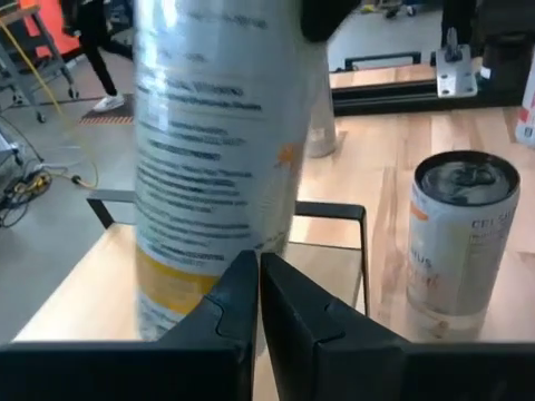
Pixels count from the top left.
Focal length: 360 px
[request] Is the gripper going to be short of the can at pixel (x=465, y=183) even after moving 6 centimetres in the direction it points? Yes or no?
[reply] Yes
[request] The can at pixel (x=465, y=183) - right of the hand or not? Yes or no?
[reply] Yes
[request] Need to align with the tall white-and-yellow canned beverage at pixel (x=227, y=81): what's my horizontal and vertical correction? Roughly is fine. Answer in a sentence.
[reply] Jog 1 centimetre to the left and 5 centimetres up.
